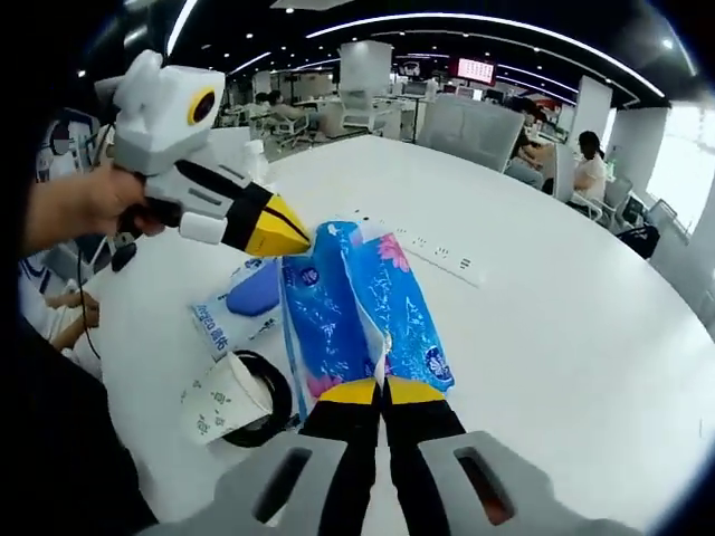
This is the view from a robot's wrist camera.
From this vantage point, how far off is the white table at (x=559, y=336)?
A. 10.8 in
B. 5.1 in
A

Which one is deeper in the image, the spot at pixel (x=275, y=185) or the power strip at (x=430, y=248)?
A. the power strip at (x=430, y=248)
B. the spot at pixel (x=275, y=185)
A

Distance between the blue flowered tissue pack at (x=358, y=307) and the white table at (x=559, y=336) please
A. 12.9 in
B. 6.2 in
A

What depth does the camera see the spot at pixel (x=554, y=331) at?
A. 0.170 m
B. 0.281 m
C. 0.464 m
B

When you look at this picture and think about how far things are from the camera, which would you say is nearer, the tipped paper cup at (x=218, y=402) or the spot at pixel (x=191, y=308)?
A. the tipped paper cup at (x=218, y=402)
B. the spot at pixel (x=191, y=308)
A

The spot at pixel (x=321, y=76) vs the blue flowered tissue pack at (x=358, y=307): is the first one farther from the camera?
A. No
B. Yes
B

